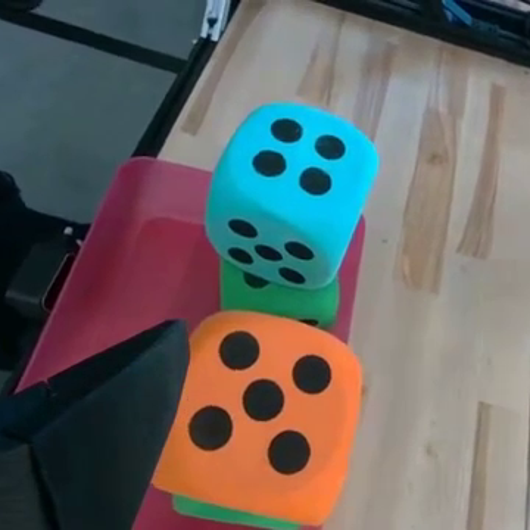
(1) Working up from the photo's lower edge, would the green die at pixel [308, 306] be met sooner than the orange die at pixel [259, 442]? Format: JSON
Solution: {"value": "no"}
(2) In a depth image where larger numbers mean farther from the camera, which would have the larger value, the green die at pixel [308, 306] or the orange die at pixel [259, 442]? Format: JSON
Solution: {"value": "the green die"}
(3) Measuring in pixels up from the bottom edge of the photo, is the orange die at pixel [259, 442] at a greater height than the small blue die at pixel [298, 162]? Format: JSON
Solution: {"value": "no"}
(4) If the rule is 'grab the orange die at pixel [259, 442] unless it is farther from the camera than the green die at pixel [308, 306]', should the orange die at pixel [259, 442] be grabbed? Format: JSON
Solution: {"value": "yes"}
